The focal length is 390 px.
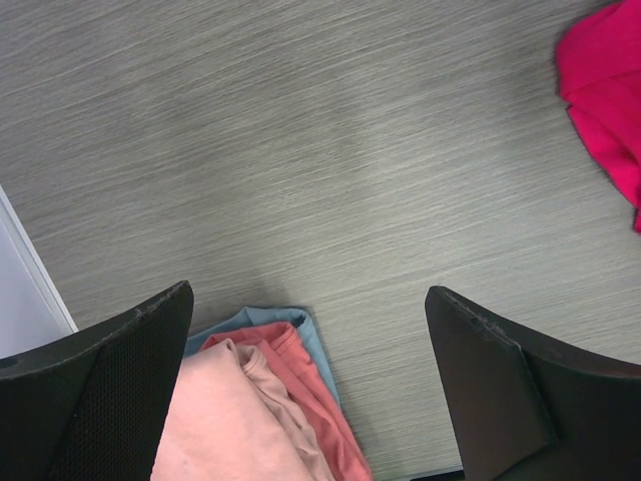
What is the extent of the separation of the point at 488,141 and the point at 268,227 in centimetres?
20.0

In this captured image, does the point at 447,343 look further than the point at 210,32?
No

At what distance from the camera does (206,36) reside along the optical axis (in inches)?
12.24

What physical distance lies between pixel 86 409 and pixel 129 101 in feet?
1.029

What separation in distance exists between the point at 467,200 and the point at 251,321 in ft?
0.729

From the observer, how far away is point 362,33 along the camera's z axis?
304 mm

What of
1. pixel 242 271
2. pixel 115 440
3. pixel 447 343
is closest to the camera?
pixel 115 440

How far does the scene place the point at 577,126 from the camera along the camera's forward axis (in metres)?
0.310

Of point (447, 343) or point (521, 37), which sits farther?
point (521, 37)

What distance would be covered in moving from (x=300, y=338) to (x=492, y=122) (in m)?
0.248

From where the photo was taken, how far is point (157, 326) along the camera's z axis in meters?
0.117

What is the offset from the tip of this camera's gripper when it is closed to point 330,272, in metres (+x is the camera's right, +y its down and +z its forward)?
(0.011, 0.009, 0.215)

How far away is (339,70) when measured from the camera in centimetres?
31.3

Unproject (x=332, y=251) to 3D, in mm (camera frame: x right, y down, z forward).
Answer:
(10, 7, 358)

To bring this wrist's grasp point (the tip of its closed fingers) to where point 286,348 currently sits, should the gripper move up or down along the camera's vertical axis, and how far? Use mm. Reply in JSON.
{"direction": "down", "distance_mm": 76}

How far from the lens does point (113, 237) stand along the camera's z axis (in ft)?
1.201

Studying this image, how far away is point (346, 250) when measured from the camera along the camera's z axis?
0.357 meters

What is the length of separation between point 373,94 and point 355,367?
0.838ft

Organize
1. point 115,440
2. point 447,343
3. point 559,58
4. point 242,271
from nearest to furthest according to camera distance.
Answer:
point 115,440, point 447,343, point 559,58, point 242,271

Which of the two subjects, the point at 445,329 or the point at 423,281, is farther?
the point at 423,281

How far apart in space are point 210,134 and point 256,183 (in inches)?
2.21

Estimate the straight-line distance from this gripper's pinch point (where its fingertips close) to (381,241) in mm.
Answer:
212

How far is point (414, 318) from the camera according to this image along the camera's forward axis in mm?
373

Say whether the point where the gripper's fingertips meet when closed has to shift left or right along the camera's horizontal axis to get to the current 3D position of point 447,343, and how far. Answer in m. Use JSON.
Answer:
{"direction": "right", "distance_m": 0.045}

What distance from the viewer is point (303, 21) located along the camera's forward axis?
0.998 feet

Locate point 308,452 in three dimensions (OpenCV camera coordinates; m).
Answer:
(-0.011, 0.180, 0.336)

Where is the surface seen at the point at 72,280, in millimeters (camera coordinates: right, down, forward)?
(-244, 37, 382)
